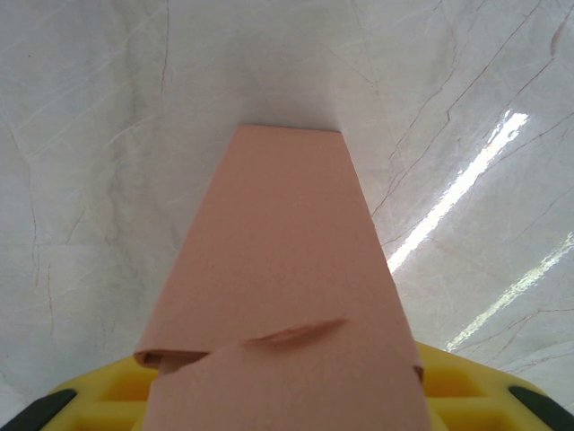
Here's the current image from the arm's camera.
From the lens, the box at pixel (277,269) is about 69 mm away.
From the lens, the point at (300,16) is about 115 mm away.
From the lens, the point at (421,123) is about 129 mm away.
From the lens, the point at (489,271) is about 160 mm away.
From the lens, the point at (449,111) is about 126 mm away.
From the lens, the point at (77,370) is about 229 mm away.
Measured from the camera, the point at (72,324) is 206 mm away.
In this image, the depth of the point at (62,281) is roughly 188 mm.
